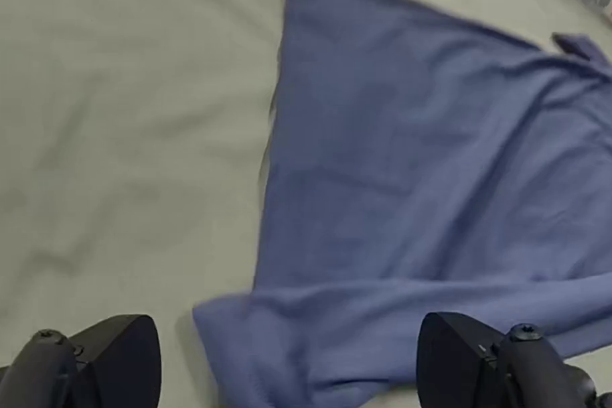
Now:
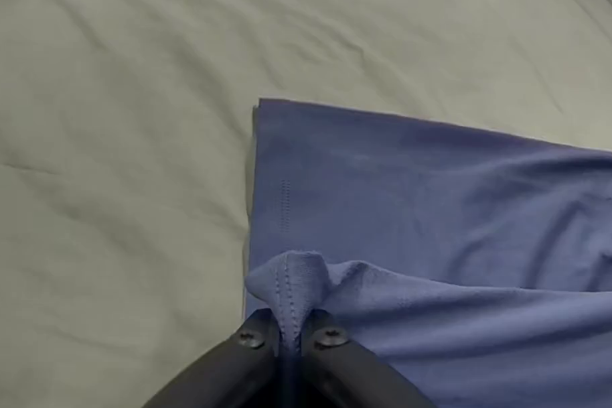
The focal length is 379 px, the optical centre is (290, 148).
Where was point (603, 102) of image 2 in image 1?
[521, 24]
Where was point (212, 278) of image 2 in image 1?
[269, 19]
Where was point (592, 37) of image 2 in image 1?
out of view
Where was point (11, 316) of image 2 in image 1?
[151, 23]
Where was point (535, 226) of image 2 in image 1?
[451, 43]
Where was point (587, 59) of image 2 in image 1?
[515, 6]
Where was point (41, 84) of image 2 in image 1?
out of view
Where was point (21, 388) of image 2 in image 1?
[156, 47]
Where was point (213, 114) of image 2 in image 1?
out of view
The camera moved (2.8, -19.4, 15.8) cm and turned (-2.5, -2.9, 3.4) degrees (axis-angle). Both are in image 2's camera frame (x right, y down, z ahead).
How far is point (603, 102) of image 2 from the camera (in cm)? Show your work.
Same point in image 1: (521, 24)
Lens distortion: too large to triangulate
Depth by eye ≈ 34.1 cm
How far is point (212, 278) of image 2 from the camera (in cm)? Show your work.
Same point in image 1: (269, 19)
Lens distortion: too large to triangulate
Depth by eye ≈ 17.4 cm
